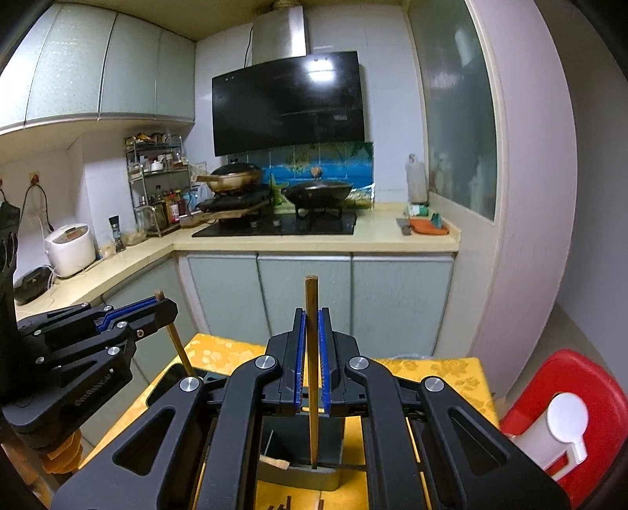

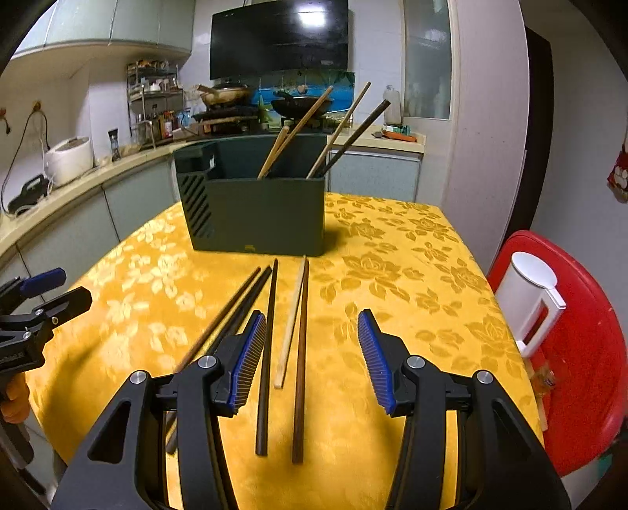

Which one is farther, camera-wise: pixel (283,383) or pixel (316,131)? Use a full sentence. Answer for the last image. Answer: Ranking pixel (283,383) and pixel (316,131) by depth, the farther comes out as pixel (316,131).
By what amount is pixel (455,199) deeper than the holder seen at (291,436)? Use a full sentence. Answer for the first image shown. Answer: The distance from the camera to pixel (455,199) exceeds that to the holder seen at (291,436) by 589 mm.
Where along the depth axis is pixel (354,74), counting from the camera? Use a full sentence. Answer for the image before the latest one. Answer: Measured from the camera, pixel (354,74) is 944 mm away.
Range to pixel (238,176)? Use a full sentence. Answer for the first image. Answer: The z-distance from the camera to pixel (238,176) is 1037 mm.
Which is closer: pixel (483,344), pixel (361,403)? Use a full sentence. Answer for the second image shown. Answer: Of pixel (483,344) and pixel (361,403), nearest the camera position is pixel (361,403).
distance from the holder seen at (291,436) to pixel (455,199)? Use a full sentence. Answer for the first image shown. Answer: The actual distance between the holder seen at (291,436) and pixel (455,199) is close to 925 mm.
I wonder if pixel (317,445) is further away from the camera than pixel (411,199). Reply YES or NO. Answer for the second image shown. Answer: NO
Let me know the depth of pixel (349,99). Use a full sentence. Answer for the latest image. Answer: Seen from the camera, pixel (349,99) lies at a depth of 1233 mm.
